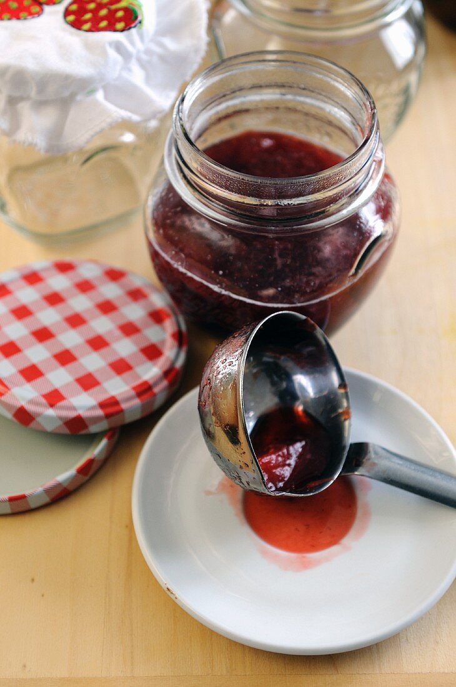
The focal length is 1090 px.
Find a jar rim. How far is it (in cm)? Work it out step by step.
Location: (283, 60)
Edge pixels: (174, 108), (376, 117)
Apparent span = sqrt((376 - 174)**2 + (117 - 108)**2) = 202 px
Physical span ~ 7.5 cm
Distance = focal length * physical span / apparent span = 1090 * 7.5 / 202 = 40.5 cm
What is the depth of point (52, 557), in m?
0.395
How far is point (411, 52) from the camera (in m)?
0.495
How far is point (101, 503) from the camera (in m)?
0.410
